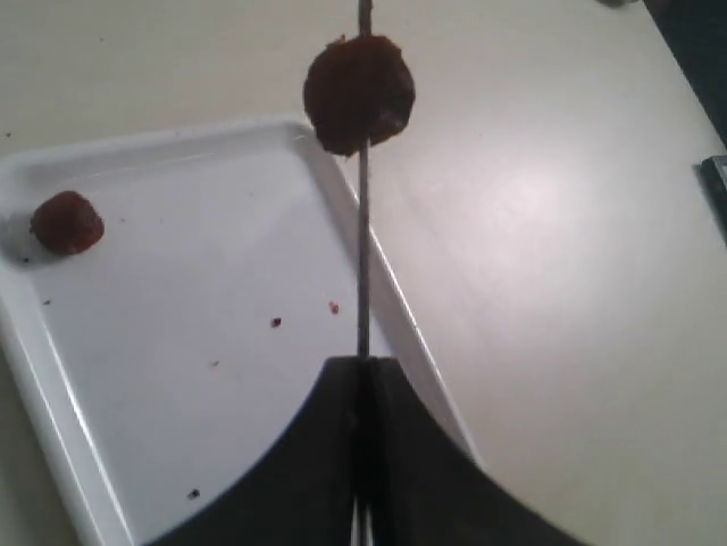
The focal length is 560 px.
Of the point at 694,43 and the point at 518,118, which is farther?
the point at 694,43

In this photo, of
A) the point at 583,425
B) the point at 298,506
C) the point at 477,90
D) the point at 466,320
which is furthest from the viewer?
the point at 477,90

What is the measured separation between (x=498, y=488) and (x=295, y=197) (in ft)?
0.89

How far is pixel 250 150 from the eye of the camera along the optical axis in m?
0.32

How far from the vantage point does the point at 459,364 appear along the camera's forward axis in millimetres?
364

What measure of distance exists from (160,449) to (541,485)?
0.25 meters

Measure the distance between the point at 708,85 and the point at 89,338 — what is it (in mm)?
894

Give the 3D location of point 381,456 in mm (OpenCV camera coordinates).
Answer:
(3, 31, 84)

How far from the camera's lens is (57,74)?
0.27 m

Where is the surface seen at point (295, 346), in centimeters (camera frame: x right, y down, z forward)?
(-3.5, 5.3, 29.6)

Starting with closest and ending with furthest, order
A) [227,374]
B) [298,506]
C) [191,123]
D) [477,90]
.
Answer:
[298,506] → [227,374] → [191,123] → [477,90]

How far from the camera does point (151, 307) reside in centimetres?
25.9

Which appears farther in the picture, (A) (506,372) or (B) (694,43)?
(B) (694,43)

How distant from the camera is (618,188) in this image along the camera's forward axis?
575mm

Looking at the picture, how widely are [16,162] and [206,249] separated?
89 millimetres

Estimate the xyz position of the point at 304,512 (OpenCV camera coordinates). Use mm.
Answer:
(-6, 30, 64)

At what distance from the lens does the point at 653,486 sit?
44.0 centimetres

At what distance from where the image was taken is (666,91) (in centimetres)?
74.5

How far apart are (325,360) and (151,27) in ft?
0.68

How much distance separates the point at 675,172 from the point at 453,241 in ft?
1.38

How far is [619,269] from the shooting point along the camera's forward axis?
1.716ft

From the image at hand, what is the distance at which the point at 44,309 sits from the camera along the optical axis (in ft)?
0.77
